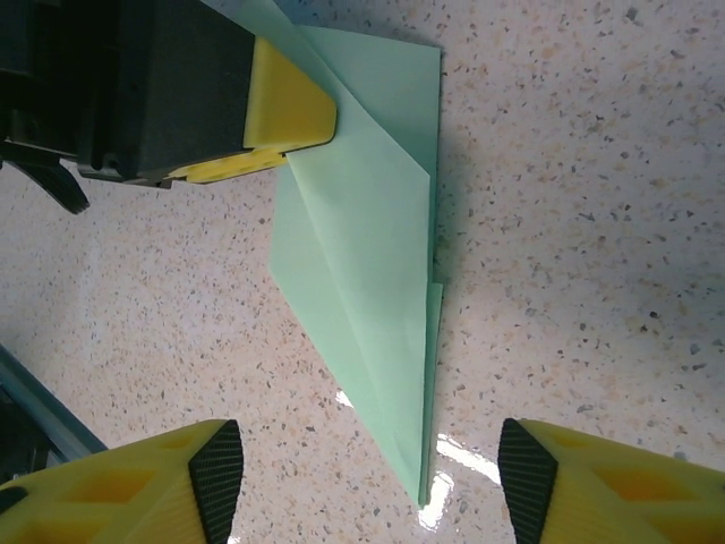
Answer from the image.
Operator: How far does point (84, 325) lie from the point of view of this shot, in millimeters? Just the number.
Robot: 347
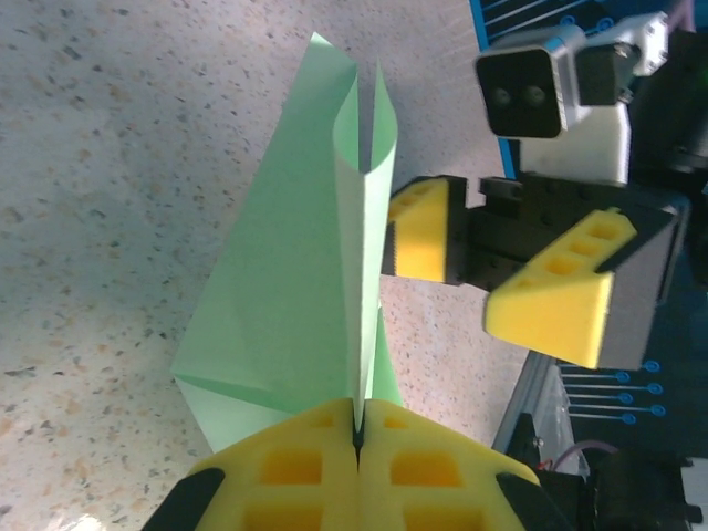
Operator: How far does point (48, 51) lie from the point of view of this shot, in millimeters? Just the number.
Robot: 131
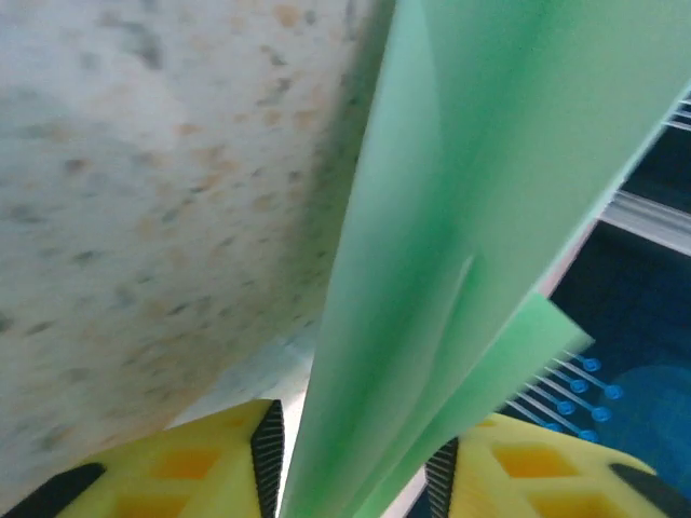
Operator: How far does point (59, 111) lie from the point of view of this shot, in millimeters? Just the number.
Robot: 44
